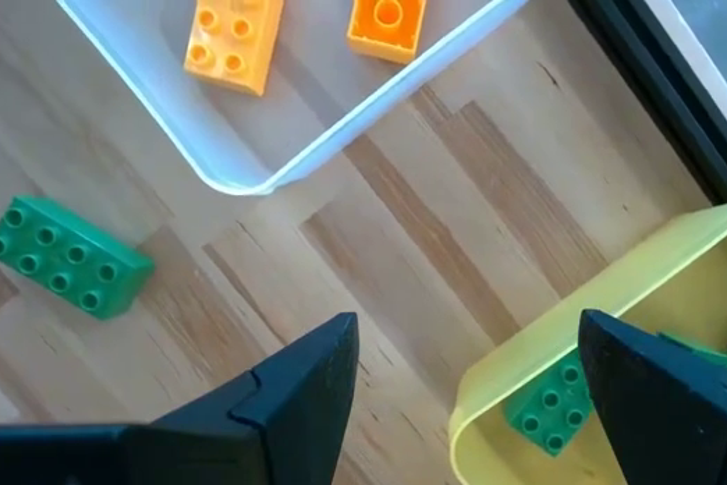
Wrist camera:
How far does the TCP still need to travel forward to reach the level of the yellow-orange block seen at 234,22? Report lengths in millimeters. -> Something like 133 mm.
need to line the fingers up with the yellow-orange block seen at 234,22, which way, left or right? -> The yellow-orange block seen at 234,22? left.
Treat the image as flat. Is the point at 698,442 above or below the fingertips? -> The point at 698,442 appears below the fingertips in the image.
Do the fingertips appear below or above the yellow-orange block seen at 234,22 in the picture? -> The fingertips appear below the yellow-orange block seen at 234,22 in the picture.
